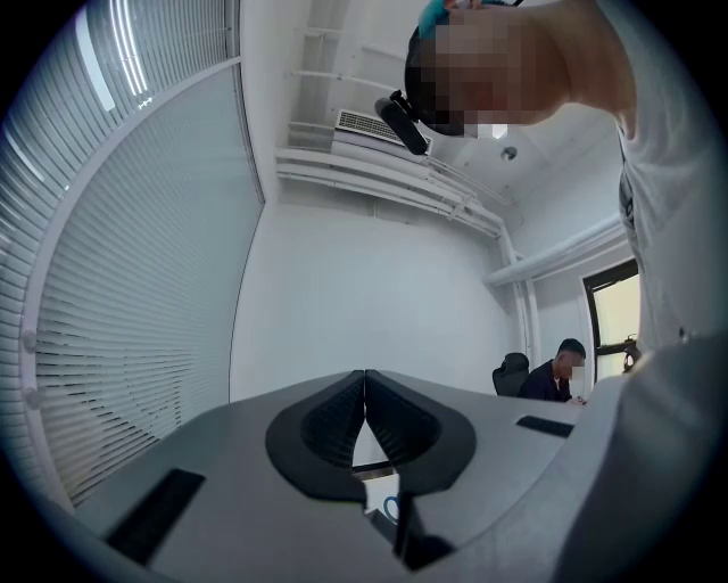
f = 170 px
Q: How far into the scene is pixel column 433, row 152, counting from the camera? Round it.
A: 69 in.
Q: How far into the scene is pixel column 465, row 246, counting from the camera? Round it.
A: 87 in.
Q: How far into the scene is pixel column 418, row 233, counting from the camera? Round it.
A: 79 in.
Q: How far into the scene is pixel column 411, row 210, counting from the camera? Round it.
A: 84 in.
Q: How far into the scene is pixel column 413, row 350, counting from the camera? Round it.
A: 60 in.
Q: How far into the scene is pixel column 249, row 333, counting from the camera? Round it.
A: 47 in.
